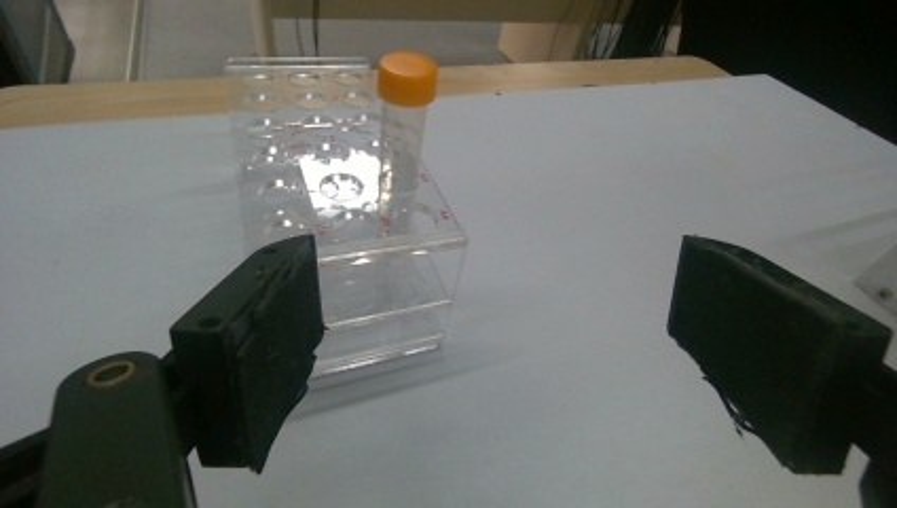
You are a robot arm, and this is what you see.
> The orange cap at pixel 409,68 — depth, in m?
0.157
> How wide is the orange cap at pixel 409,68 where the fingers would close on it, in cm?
1.9
